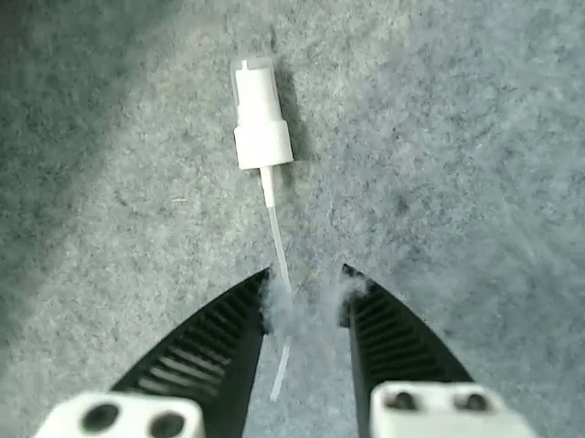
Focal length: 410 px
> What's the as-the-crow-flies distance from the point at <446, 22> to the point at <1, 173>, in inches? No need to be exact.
9 inches
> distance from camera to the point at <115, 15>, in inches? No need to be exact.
7 inches
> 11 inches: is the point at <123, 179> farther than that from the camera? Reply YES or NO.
NO
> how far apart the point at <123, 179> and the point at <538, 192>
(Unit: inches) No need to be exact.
7 inches
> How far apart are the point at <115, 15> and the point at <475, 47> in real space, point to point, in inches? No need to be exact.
6 inches
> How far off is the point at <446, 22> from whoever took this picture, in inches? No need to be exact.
6 inches
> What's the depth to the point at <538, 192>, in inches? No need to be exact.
7 inches
